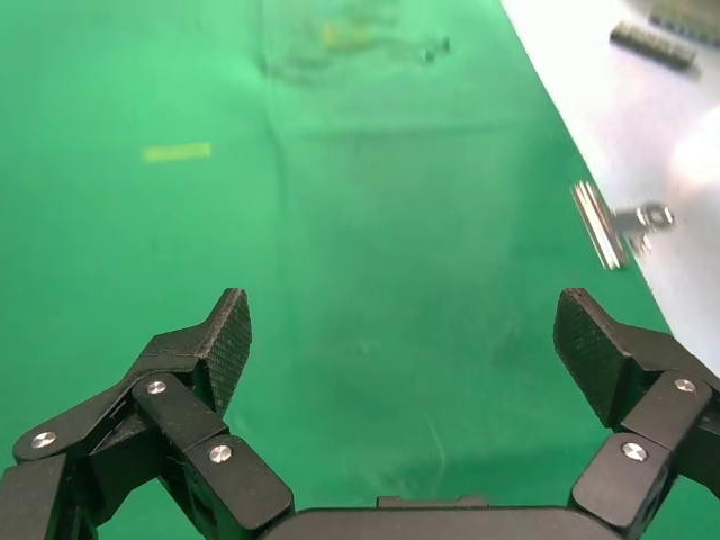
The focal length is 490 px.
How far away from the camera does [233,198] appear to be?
365mm

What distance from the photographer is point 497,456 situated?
10.82 inches

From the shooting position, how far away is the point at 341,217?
14.20 inches

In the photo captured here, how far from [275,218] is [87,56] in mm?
249

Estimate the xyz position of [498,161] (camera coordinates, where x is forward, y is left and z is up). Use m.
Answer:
(0.400, -0.114, 0.089)

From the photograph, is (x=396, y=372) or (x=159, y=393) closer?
(x=159, y=393)

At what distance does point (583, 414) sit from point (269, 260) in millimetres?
223

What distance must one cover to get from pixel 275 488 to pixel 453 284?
27.2 cm

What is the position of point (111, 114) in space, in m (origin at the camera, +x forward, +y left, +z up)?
(0.404, 0.201, 0.127)

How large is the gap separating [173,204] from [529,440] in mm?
286

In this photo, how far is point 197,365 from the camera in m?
0.11

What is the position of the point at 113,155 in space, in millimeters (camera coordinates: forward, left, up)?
(380, 188, 87)

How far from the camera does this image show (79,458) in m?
0.09

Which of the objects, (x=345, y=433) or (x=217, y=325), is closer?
(x=217, y=325)

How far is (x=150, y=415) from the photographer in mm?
94

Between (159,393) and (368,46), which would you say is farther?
(368,46)

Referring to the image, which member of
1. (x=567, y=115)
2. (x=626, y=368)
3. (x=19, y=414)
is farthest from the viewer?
(x=567, y=115)

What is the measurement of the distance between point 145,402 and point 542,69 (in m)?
0.66

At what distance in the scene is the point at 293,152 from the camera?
39.3cm

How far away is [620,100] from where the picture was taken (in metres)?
0.59

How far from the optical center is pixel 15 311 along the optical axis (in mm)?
308

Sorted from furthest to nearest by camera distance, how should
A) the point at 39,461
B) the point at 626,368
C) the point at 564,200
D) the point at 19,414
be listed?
1. the point at 564,200
2. the point at 19,414
3. the point at 626,368
4. the point at 39,461

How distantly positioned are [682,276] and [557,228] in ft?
0.60
